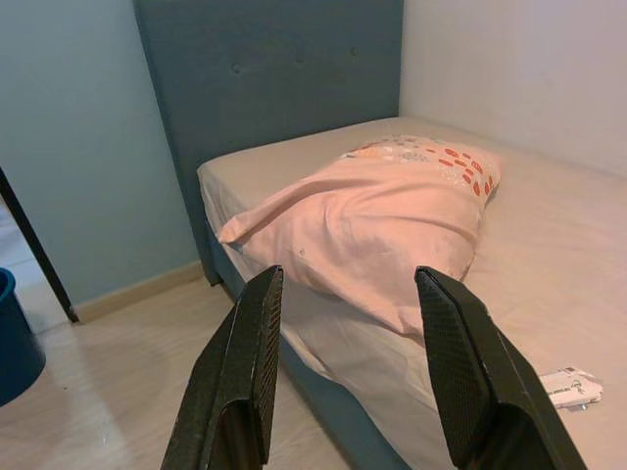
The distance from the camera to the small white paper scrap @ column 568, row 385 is 0.46 meters.
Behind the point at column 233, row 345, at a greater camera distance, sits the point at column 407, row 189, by 0.56 meters.
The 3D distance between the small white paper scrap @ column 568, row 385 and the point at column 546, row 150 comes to 0.82 meters.
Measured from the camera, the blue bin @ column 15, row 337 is 0.97 meters away.
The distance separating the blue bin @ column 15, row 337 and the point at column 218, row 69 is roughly 0.85 meters.
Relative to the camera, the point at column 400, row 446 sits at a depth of 0.56 meters.
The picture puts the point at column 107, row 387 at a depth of 1.02 meters.
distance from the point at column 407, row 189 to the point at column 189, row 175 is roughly 0.73 meters
